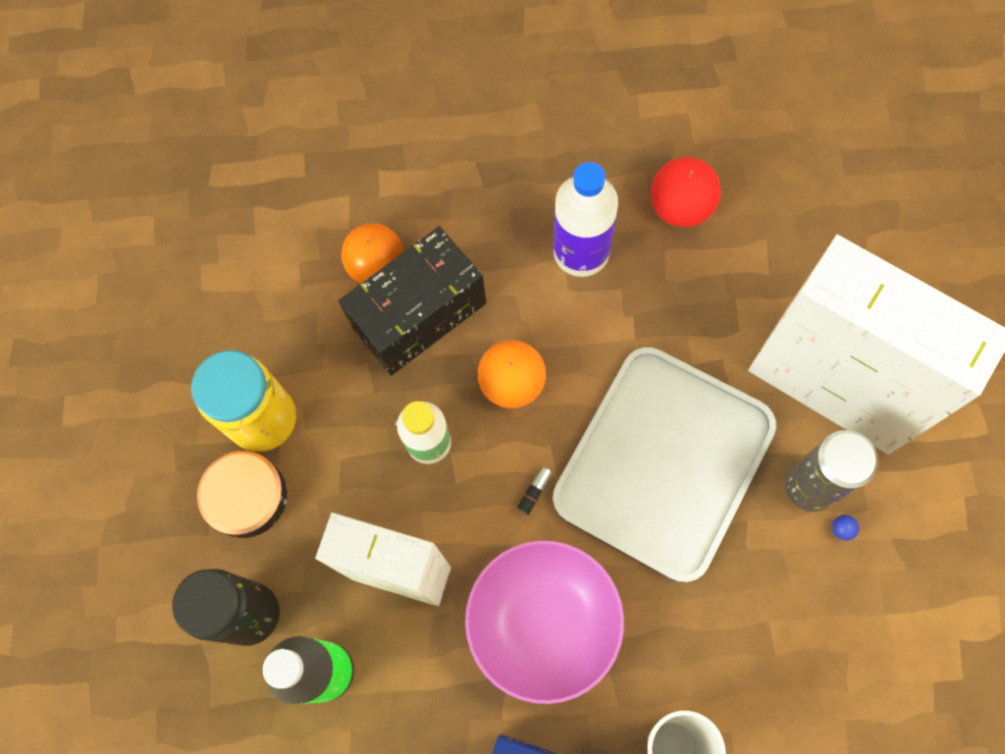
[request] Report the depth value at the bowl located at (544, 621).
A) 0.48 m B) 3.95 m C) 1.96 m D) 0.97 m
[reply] D
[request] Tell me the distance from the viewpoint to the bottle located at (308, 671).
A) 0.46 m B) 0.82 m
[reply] B
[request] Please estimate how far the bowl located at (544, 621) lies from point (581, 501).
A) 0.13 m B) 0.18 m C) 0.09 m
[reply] A
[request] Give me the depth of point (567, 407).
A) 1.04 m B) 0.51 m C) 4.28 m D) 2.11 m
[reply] A
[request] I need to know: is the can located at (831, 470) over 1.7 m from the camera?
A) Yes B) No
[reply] B
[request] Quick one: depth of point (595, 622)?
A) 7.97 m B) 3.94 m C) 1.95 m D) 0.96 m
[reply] D
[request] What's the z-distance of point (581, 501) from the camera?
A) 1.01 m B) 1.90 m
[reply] A
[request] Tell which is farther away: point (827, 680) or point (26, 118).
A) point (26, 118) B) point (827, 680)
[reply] A
